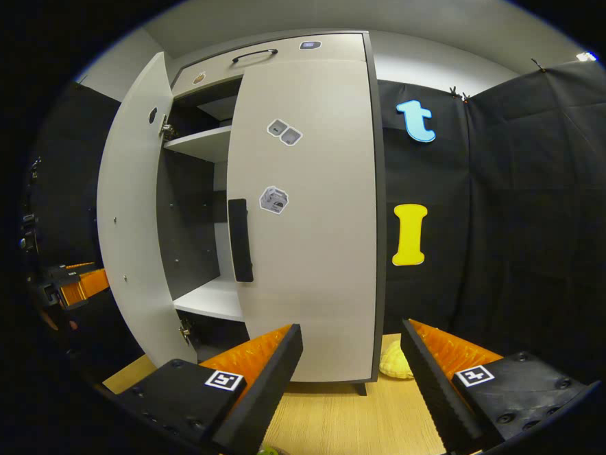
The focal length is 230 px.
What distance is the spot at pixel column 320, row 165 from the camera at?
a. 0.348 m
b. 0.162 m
a
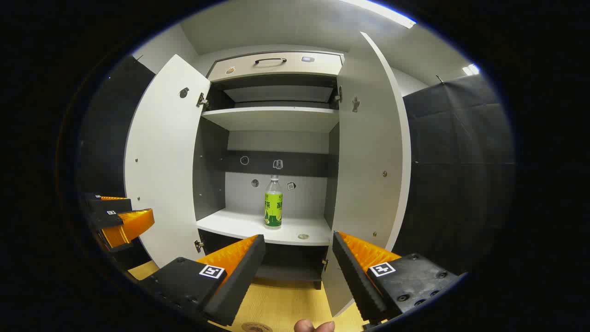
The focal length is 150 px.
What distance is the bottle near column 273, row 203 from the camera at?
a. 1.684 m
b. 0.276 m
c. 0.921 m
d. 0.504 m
d
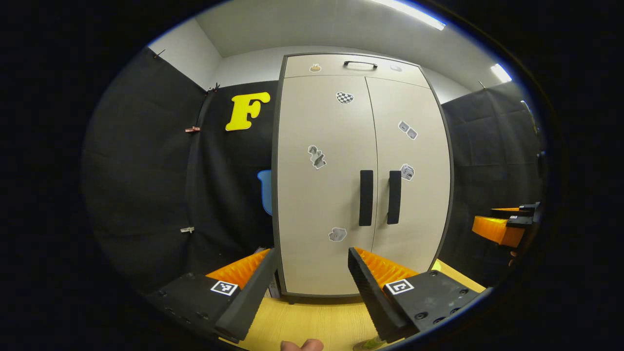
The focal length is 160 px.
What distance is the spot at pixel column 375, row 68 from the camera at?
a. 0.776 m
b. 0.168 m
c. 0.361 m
c
